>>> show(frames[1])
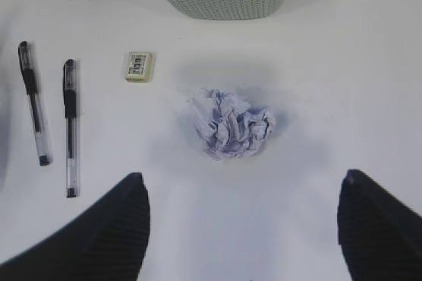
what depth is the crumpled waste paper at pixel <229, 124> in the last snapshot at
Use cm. approx. 32.6 centimetres
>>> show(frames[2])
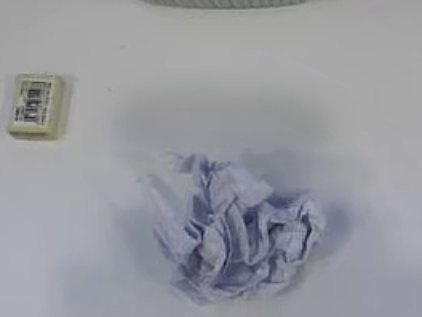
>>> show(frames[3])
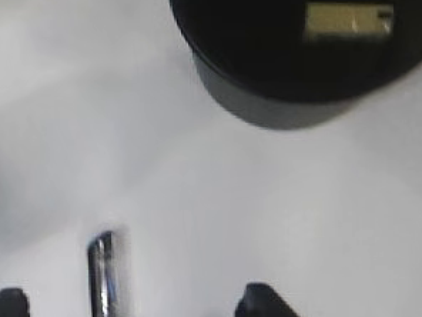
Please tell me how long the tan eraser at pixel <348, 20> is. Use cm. approx. 3.1 centimetres
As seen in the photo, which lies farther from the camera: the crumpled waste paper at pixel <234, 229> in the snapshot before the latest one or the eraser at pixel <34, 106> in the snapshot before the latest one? the eraser
